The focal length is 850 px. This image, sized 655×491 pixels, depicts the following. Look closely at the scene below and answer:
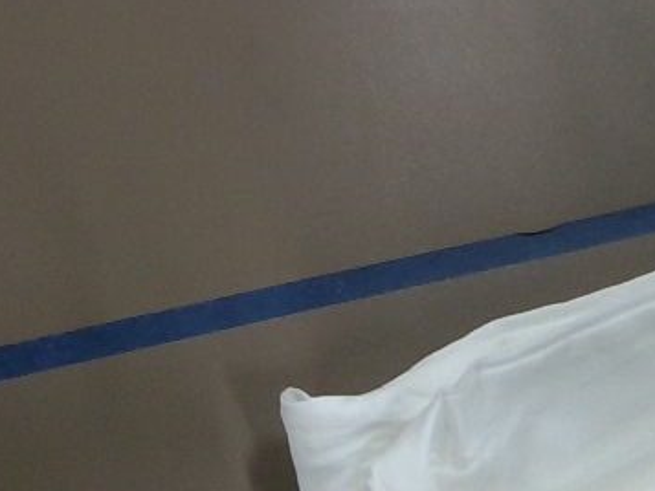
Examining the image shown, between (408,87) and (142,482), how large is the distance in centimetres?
15.3

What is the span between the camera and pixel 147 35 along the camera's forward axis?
11.26 inches

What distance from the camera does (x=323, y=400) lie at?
0.25m

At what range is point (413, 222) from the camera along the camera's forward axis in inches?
11.05

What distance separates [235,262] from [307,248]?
23mm

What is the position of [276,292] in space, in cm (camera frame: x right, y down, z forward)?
(-1.6, 1.4, 26.9)

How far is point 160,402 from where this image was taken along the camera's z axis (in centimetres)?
25.6

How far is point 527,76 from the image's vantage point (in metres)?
0.30

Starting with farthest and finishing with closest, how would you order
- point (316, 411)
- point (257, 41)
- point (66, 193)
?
point (257, 41), point (66, 193), point (316, 411)

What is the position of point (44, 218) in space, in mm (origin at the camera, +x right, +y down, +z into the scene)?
(-88, -8, 266)

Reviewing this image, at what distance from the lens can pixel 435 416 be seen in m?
0.25

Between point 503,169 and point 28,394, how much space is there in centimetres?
16.7

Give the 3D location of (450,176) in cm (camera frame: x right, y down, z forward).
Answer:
(4.1, -2.3, 28.7)

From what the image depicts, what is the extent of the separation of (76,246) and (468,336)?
0.12 meters

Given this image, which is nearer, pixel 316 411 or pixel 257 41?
pixel 316 411

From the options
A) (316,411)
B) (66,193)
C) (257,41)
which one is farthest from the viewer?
(257,41)

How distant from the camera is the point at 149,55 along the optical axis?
284 mm

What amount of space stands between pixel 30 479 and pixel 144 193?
0.09 meters

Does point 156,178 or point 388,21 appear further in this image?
point 388,21

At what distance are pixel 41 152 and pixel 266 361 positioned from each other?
0.10 meters

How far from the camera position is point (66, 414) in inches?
9.94

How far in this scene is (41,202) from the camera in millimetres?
267

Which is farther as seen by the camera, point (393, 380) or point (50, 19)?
point (50, 19)
